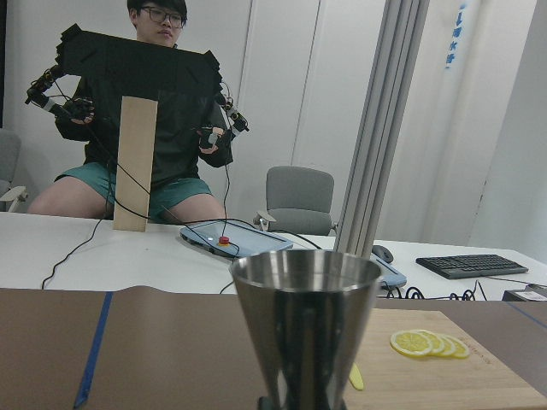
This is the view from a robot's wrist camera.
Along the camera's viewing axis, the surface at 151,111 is 1.1 meters out.
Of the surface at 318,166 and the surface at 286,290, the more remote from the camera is the surface at 318,166.
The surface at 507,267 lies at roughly 1.4 meters from the camera.
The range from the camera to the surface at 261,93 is 2.5 meters.
